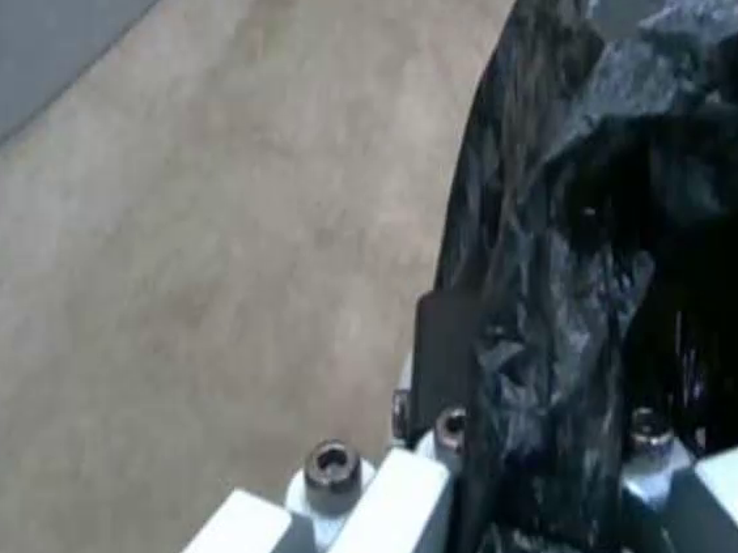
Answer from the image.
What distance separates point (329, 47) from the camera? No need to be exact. 31 inches
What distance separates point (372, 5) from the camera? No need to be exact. 33 inches
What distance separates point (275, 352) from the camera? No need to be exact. 22 inches
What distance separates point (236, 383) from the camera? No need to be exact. 22 inches
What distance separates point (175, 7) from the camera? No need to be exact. 29 inches
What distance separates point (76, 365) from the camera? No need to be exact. 21 inches
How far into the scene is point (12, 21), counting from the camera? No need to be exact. 22 inches
